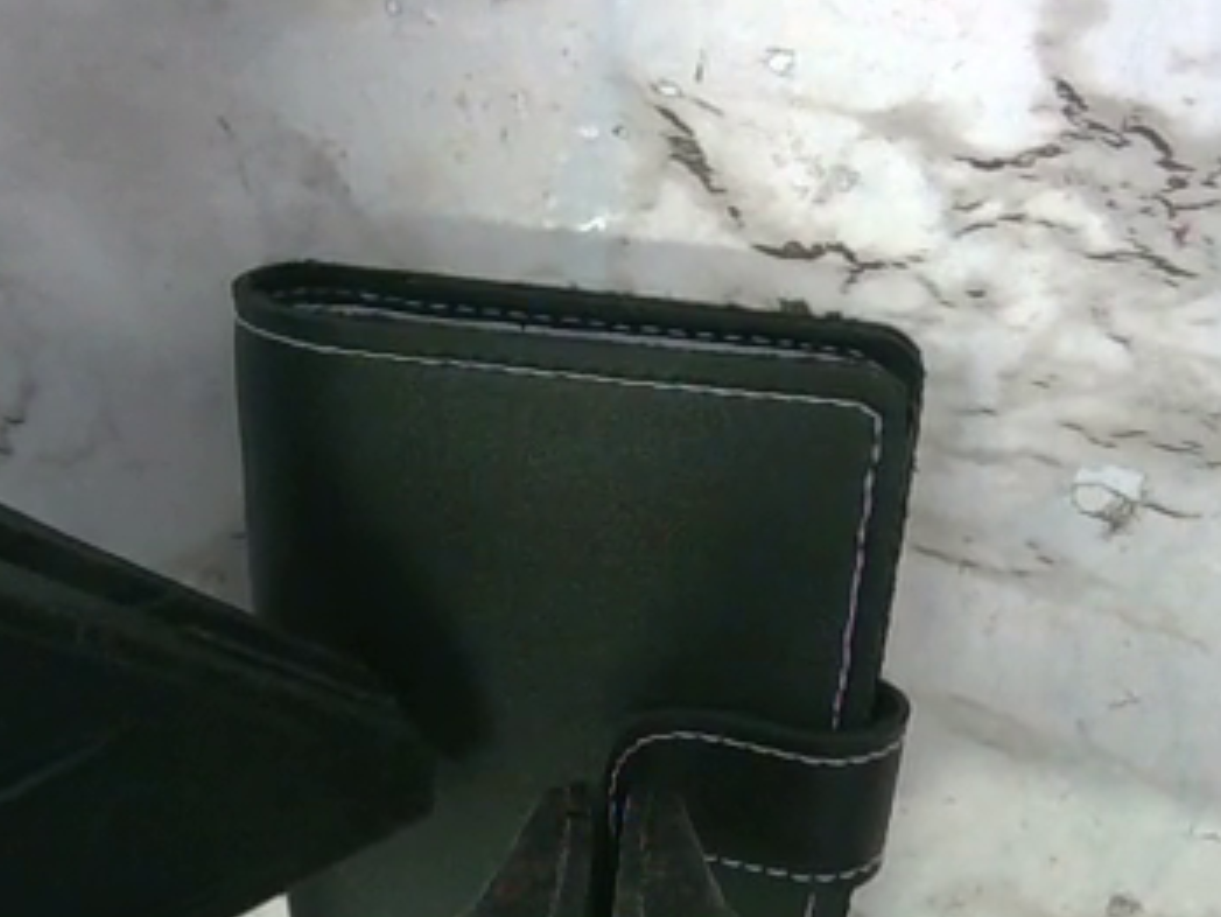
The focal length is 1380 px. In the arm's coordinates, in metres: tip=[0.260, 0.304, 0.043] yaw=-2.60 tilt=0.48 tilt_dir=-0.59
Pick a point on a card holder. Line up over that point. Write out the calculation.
Card holder: pixel (593, 519)
Where the gripper would land: (683, 701)
Offset right in the image ~ -0.004 m
Offset up in the image ~ 0.032 m
Image right, in the arm's axes = (cos(yaw), sin(yaw)) = (cos(-2.60), sin(-2.60)) = (-0.857, -0.516)
Image up, in the arm's axes = (-sin(yaw), cos(yaw)) = (0.516, -0.857)
Move = offset right * image right + offset up * image up = -0.004 * (-0.857, -0.516) + 0.032 * (0.516, -0.857) = (0.020, -0.025) m
Target = tip + move = (0.260, 0.304) + (0.020, -0.025) = (0.280, 0.279) m
Distance to move = sqrt(0.020**2 + (-0.025)**2) = 0.032 m
Already lined up (within 0.02 m)? 0.032 >= 0.02, so no
